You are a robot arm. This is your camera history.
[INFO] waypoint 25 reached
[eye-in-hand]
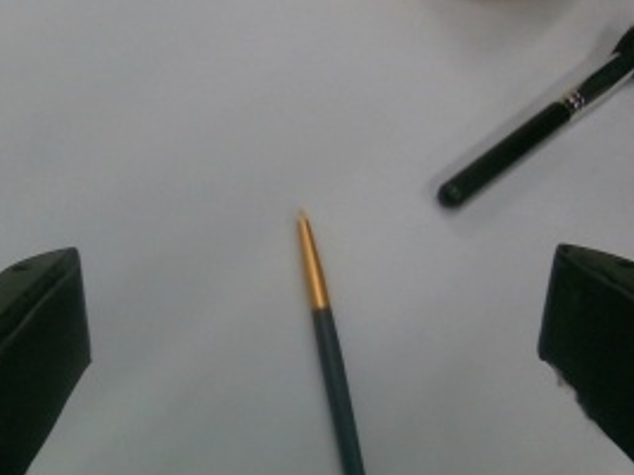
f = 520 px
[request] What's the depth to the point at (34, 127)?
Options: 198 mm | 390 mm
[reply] 198 mm
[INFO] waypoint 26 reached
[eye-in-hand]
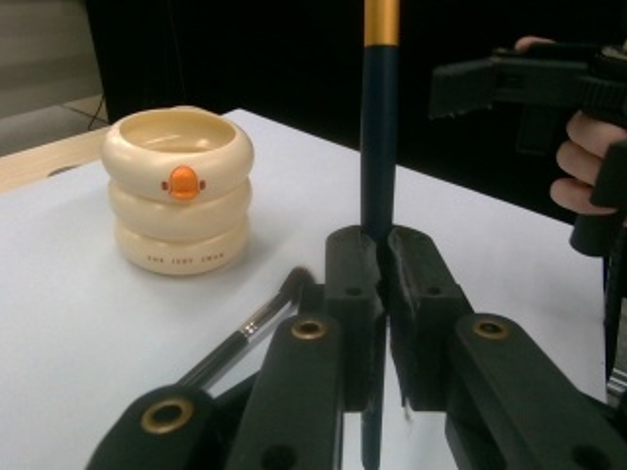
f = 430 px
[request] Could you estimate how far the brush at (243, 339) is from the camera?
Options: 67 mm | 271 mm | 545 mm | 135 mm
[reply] 271 mm
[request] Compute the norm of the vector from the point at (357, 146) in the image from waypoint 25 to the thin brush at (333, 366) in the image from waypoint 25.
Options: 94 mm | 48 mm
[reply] 94 mm
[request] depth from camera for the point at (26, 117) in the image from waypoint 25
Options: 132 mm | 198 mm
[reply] 198 mm
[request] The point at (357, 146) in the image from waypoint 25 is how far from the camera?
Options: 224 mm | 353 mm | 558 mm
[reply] 224 mm
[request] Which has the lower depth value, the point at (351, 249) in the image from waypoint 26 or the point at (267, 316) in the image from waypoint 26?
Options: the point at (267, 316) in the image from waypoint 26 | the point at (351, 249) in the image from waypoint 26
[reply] the point at (351, 249) in the image from waypoint 26
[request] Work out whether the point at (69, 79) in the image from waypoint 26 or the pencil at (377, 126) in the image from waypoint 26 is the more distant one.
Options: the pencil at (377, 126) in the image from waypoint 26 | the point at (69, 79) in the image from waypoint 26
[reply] the point at (69, 79) in the image from waypoint 26
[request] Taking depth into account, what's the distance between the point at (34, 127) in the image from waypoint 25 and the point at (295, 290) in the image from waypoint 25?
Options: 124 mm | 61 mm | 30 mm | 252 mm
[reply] 124 mm
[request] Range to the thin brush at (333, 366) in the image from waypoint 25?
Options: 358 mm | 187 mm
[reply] 187 mm
